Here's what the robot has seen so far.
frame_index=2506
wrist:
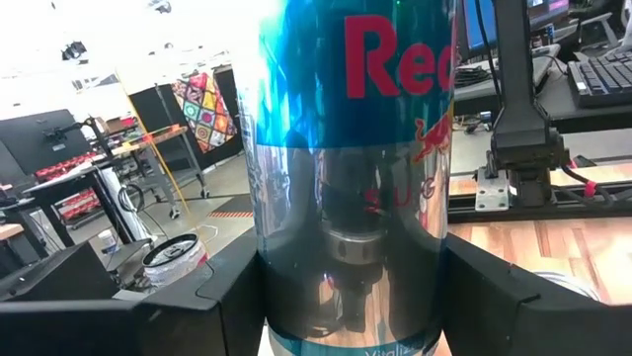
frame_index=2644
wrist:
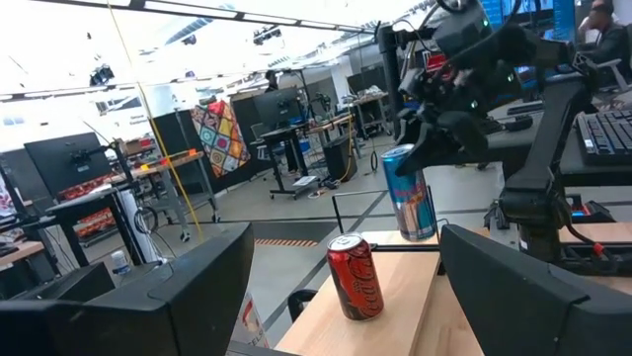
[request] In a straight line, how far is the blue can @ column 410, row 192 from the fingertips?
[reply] 38.0 cm
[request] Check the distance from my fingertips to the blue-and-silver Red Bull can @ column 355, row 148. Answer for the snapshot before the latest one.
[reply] 5.2 cm
